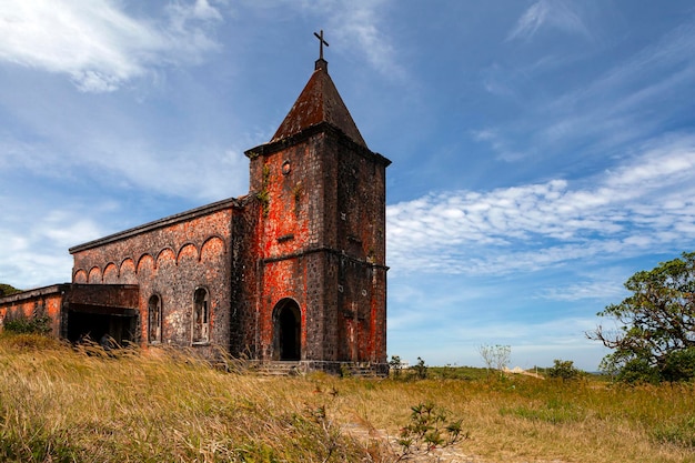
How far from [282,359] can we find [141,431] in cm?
1474

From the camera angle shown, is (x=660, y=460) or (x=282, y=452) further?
(x=660, y=460)

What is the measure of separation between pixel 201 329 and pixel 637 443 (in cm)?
1546

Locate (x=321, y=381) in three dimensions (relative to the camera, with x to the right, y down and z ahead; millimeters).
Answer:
(-596, 3424, 12969)

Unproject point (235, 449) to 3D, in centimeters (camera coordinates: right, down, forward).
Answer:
(-90, 176, 460)

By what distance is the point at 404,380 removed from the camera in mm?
16406

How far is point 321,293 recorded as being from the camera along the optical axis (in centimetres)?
1714

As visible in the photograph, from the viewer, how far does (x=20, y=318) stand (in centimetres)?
2189

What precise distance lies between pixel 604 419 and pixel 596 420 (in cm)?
28

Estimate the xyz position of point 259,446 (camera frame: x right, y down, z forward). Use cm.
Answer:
(-72, 176, 464)

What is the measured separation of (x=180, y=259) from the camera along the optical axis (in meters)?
20.9

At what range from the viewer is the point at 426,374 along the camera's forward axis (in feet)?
60.0

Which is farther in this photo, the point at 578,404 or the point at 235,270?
the point at 235,270

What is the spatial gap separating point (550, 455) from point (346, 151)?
14224 millimetres

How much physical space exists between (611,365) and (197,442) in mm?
13269

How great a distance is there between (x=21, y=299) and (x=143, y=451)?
2074 cm

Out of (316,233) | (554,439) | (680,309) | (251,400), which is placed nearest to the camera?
(251,400)

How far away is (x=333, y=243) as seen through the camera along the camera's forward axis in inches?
704

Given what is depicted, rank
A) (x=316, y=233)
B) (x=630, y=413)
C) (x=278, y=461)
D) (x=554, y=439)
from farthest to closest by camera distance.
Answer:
(x=316, y=233)
(x=630, y=413)
(x=554, y=439)
(x=278, y=461)

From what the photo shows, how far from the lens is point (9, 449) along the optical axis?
498cm

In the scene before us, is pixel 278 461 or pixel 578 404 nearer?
pixel 278 461

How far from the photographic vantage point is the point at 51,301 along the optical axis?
20.7m

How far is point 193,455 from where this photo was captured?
472cm
